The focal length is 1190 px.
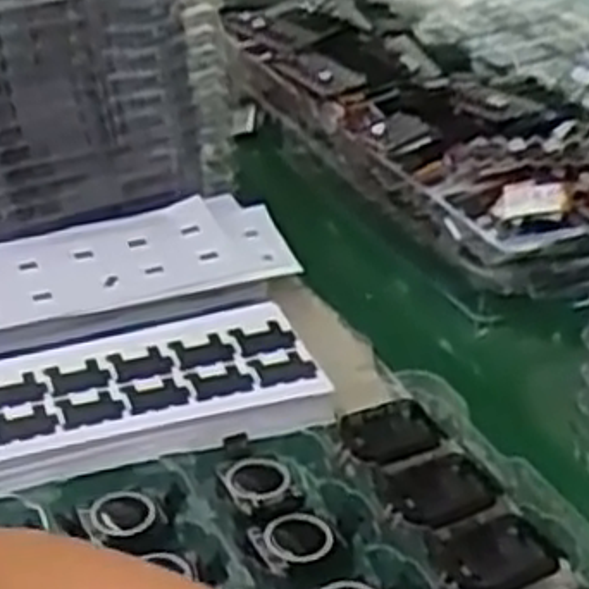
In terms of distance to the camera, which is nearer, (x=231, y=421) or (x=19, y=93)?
(x=231, y=421)

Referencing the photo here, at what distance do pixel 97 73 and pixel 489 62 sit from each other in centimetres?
35.1

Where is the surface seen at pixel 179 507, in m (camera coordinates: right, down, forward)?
(-0.049, 0.092, 0.509)

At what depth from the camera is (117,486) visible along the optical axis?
532 millimetres

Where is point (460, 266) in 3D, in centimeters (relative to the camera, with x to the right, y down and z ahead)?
(9.6, -1.6, 71.6)

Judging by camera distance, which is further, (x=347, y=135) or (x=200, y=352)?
(x=347, y=135)

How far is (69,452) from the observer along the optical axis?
54.5cm

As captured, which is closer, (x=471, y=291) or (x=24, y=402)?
(x=24, y=402)

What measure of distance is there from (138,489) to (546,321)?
0.302 m

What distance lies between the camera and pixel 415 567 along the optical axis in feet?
1.529

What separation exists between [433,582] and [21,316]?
28.7cm

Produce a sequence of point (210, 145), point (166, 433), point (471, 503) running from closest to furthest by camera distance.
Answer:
point (471, 503), point (166, 433), point (210, 145)

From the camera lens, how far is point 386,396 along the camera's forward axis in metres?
0.561

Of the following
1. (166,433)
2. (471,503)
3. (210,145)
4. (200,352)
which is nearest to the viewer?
(471,503)

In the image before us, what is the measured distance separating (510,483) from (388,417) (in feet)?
0.221

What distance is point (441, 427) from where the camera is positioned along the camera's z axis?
0.556m

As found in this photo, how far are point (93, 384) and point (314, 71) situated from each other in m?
0.417

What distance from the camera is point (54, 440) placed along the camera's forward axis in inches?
21.64

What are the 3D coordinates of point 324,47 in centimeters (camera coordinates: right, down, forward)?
(2.2, -18.9, 95.1)

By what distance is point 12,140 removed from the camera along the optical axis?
0.700 meters

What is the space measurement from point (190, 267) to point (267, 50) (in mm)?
335

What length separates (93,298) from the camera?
656 mm

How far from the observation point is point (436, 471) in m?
0.523
